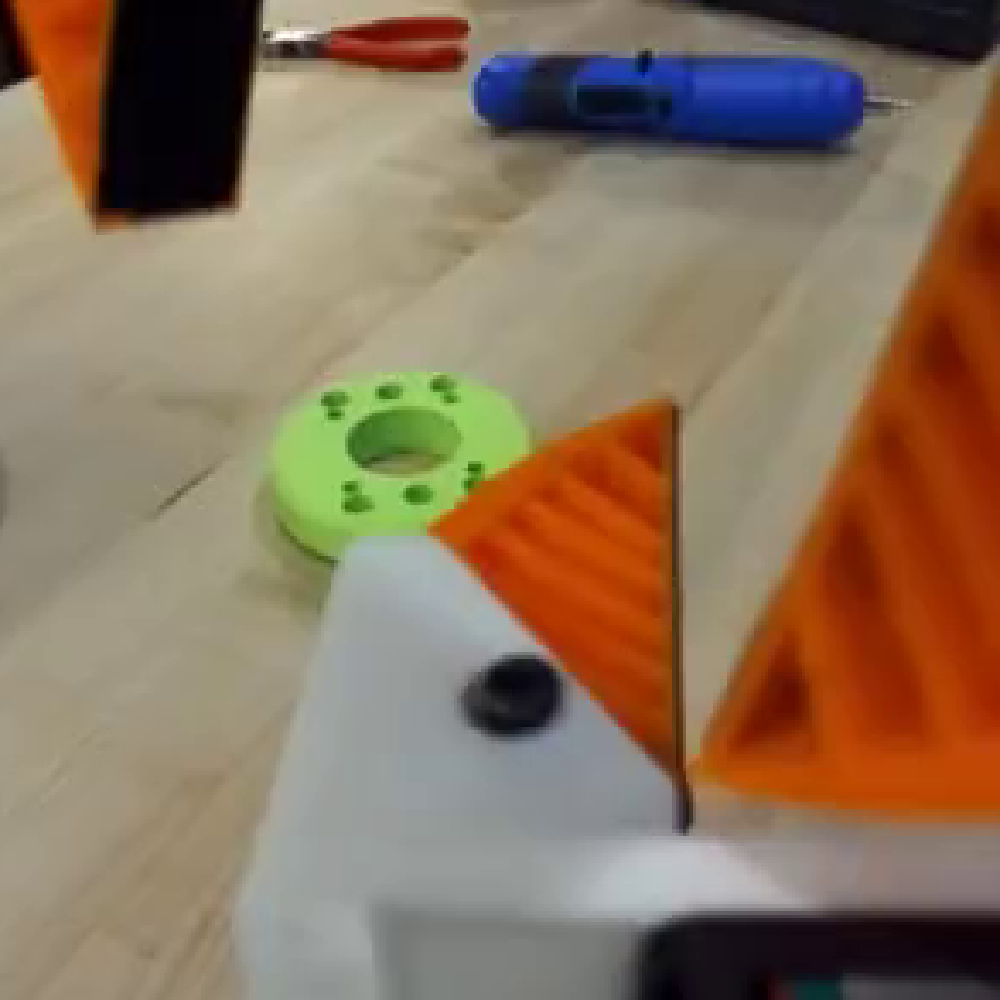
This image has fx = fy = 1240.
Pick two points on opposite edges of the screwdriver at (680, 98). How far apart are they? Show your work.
True size ≈ 24.8 cm
Edges: (475, 92), (902, 105)
Apparent size = √((902 - 475)² + (105 - 92)²) = 427 px
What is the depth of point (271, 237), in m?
0.568
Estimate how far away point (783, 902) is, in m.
0.083
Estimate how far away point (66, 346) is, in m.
0.494
